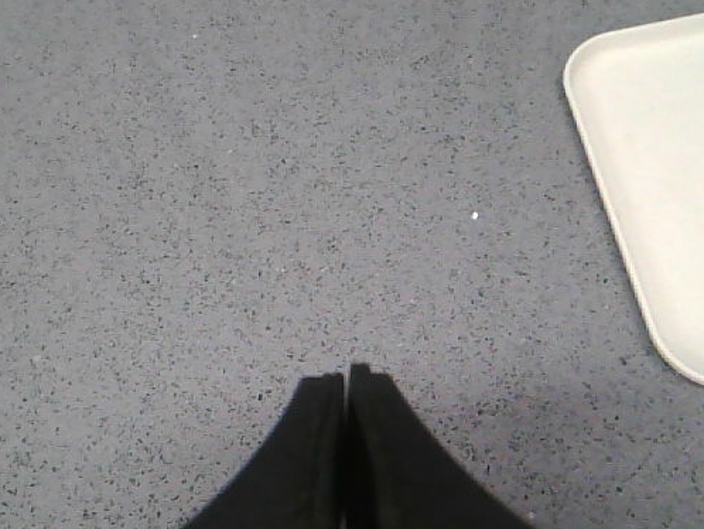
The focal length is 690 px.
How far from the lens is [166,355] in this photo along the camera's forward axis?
0.381m

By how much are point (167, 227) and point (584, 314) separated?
9.61 inches

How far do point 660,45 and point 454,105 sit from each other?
4.98 inches

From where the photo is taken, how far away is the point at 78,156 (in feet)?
1.495

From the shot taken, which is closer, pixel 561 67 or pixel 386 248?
pixel 386 248

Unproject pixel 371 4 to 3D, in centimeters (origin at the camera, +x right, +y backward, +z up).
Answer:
(1.3, -47.9, 17.9)

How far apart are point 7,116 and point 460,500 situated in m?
0.491

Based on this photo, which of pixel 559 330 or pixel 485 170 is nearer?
pixel 559 330

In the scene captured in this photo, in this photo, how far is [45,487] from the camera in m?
0.358

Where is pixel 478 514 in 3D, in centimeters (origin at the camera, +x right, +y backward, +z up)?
(1.4, -7.6, -2.7)

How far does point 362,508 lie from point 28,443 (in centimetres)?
33.3

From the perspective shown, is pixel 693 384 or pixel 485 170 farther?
pixel 485 170

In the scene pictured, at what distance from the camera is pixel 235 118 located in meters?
0.451

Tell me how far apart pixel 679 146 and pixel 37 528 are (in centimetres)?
39.5

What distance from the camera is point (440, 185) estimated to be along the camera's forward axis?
40.5 cm

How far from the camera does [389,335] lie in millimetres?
368

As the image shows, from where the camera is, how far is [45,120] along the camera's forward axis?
474 mm

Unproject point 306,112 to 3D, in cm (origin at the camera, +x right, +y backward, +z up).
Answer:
(-3.0, -44.4, 9.8)

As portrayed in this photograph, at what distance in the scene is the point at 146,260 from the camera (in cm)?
41.1

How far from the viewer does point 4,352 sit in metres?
0.397

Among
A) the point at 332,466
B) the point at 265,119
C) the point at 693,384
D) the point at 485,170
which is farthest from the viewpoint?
the point at 265,119

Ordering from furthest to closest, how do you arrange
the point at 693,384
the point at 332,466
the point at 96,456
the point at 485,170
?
1. the point at 485,170
2. the point at 96,456
3. the point at 693,384
4. the point at 332,466

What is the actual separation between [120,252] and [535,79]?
0.273 meters
